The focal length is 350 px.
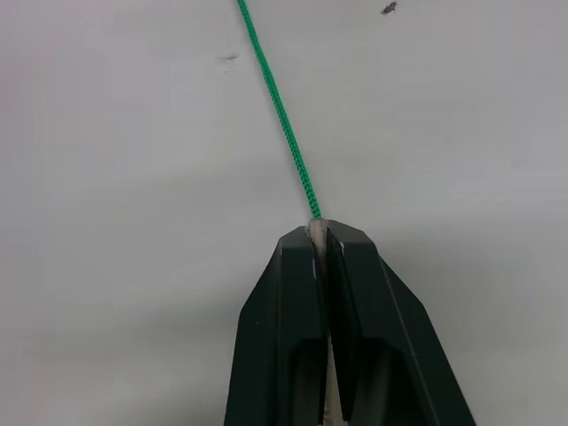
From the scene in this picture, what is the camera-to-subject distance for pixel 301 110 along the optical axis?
113mm

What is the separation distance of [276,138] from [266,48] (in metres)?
0.034

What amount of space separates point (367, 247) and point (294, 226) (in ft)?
0.115

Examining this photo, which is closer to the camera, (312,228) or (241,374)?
(241,374)

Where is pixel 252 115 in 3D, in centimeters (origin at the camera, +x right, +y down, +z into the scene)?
(-1.1, -3.3, 12.0)

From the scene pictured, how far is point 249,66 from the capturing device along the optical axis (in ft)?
0.419

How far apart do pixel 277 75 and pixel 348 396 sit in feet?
0.321

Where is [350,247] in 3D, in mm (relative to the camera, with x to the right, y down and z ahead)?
(14, 8, 74)

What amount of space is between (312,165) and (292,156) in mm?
11

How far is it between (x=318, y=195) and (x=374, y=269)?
3.8 centimetres

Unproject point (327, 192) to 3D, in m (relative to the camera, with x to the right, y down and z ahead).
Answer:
(0.013, -0.005, 0.103)

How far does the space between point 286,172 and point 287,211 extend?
1.3 cm

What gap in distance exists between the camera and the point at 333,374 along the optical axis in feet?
0.252

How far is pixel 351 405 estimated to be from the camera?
0.066 metres

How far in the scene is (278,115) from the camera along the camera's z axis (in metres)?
0.119

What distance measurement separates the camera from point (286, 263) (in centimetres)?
7.0

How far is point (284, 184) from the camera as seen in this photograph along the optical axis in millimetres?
111

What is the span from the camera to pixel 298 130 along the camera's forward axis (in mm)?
110

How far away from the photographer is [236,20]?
0.440ft
